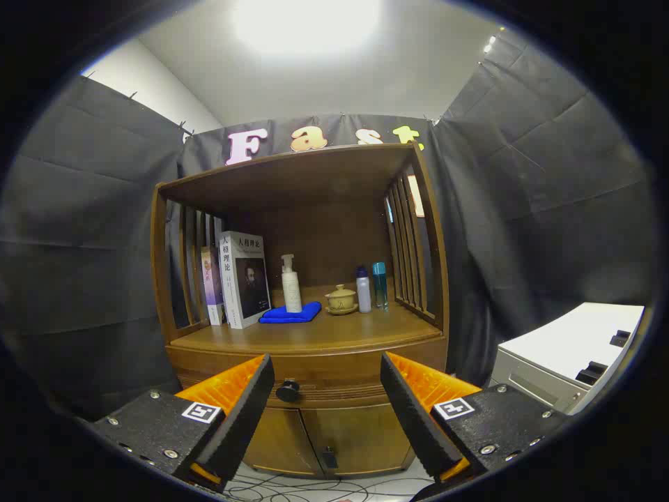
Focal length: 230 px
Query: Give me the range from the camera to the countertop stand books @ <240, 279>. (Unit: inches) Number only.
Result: 20.8
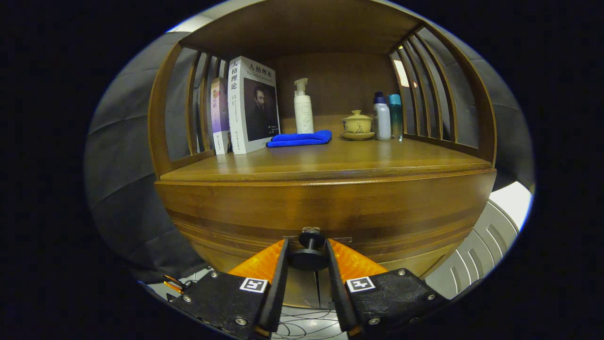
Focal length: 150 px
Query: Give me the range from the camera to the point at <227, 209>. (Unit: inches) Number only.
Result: 6.1
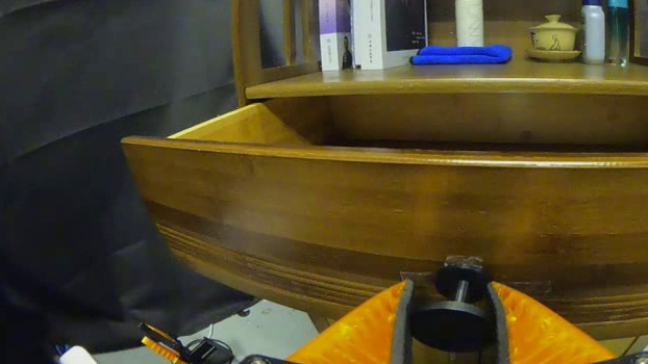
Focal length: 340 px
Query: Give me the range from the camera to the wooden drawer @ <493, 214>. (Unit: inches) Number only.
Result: 5.4
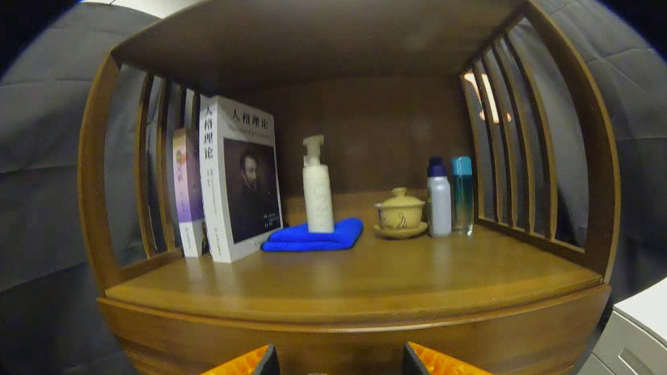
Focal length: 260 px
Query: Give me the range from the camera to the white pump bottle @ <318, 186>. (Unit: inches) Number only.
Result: 16.8
